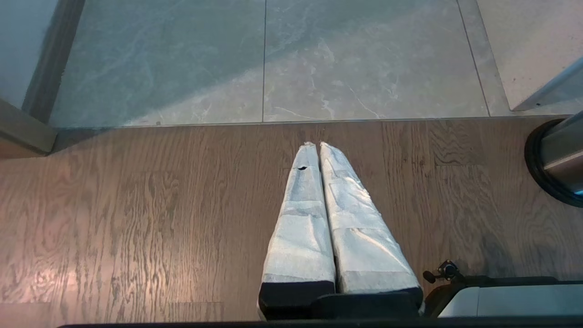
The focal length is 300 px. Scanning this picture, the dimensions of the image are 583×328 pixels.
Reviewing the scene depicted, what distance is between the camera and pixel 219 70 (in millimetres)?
861

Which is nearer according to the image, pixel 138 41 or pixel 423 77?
pixel 423 77

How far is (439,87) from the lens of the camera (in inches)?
32.30

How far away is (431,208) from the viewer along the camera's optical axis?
2.311 ft

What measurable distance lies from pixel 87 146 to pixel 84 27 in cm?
43.1

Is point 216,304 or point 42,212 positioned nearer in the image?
point 216,304

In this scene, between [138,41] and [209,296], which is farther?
[138,41]

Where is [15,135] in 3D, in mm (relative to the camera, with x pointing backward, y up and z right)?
(-690, 79, -639)

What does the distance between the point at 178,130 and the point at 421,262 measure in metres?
0.685

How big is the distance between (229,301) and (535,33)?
0.939 metres

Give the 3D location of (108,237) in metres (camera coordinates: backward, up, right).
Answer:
(-0.698, -0.161, -0.429)

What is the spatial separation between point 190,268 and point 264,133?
0.375m

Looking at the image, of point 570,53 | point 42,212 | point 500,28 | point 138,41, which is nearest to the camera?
point 570,53

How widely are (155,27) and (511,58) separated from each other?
1.031 metres

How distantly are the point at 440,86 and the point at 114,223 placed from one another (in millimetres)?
922

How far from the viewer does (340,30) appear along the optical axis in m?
0.902

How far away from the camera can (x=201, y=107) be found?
0.817m

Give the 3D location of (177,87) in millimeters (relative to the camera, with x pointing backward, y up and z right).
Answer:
(-843, 231, -320)

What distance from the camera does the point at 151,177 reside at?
746mm

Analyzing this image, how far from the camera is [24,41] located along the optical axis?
2.500 feet

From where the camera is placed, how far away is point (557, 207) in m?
0.696

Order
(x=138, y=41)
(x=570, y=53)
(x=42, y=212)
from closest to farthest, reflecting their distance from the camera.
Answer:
1. (x=570, y=53)
2. (x=42, y=212)
3. (x=138, y=41)

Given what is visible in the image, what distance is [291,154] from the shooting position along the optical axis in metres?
0.745
